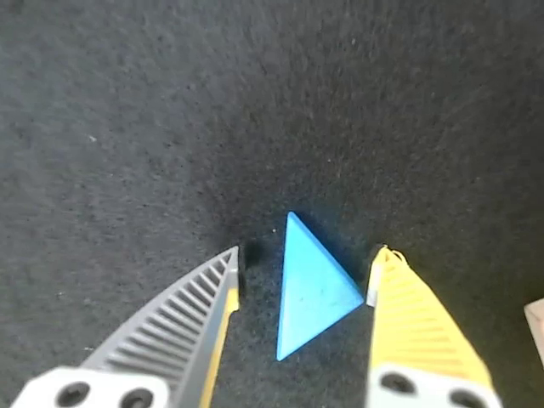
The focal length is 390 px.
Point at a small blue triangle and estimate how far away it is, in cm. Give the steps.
Pixel: (320, 293)
Edge pixels: (282, 286), (358, 291)
Size in pixels = √((358 - 282)² + (291 - 286)²) = 76 px
Physical size ≈ 2.1 cm
Depth = focal length × physical size / size in pixels = 390 × 2.1 / 76 = 10.8 cm
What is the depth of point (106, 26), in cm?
9.2
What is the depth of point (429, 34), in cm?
8.6
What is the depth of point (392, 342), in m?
0.09
